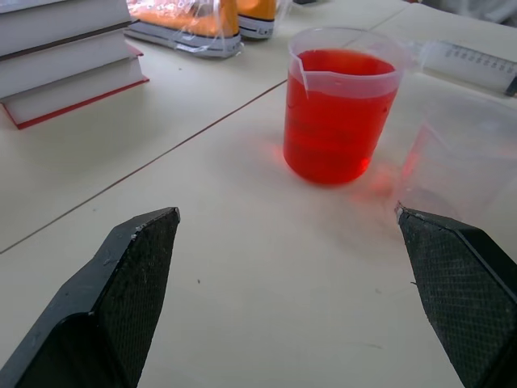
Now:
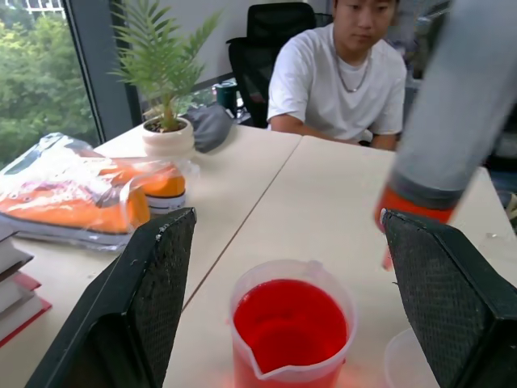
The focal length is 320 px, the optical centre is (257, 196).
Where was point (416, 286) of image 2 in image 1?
on the gripper
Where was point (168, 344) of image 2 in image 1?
on the gripper
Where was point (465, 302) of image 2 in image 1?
on the gripper
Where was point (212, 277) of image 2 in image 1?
[284, 85]
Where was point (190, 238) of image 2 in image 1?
on the gripper
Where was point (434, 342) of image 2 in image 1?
on the gripper
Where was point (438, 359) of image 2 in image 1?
on the gripper
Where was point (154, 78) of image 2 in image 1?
out of view
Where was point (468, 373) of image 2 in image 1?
on the gripper
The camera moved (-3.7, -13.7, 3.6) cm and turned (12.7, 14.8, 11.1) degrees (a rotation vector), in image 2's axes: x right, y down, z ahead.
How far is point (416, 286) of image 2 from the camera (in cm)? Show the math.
Same point in image 1: it moves with the camera, so can't triangulate
Depth by eye: about 8.1 cm
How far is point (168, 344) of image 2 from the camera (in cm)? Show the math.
Same point in image 1: it moves with the camera, so can't triangulate
Depth by eye: about 7.5 cm
